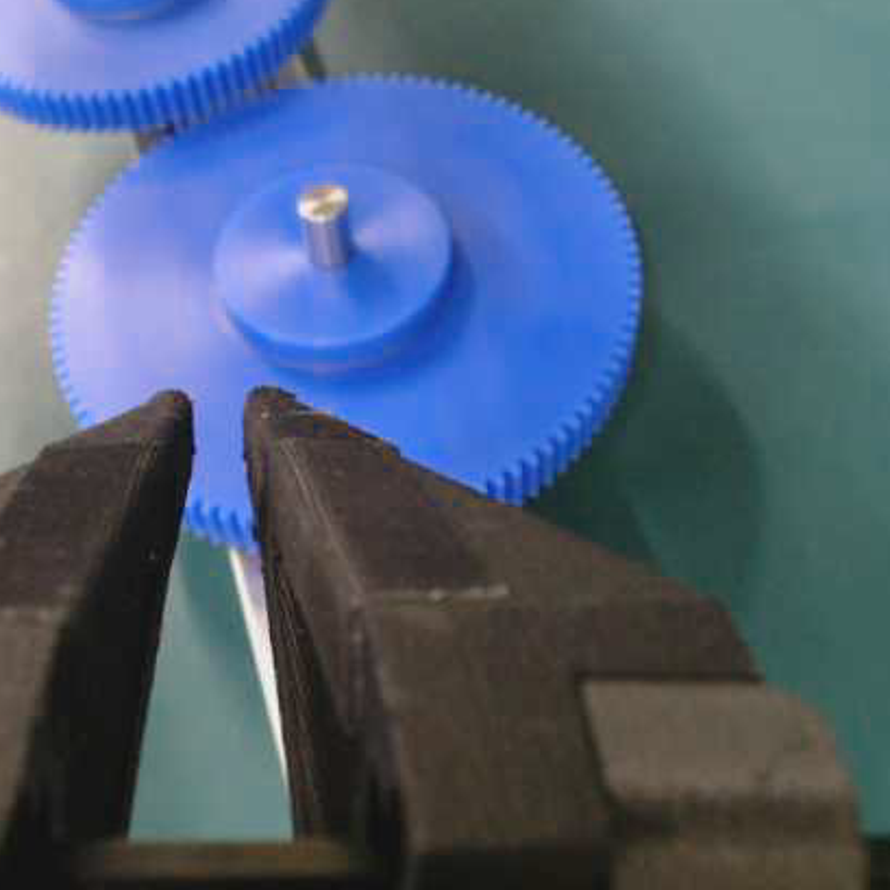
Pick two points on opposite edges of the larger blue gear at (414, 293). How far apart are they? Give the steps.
Physical size ≈ 14.7 cm
Endpoints: (52, 352), (638, 258)
Size in the image = sqrt((638 - 52)^2 + (352 - 258)^2) = 593 px
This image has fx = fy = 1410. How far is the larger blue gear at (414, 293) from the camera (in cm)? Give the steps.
Distance from the camera = focal length * physical size / size in the image = 1410 * 14.7 / 593 = 35.0 cm
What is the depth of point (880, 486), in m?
0.353
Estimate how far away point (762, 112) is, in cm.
43.0
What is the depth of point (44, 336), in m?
0.429
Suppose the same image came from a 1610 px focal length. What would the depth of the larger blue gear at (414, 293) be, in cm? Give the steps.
Distance from the camera = focal length * physical size / size in the image = 1610 * 14.7 / 593 = 39.9 cm
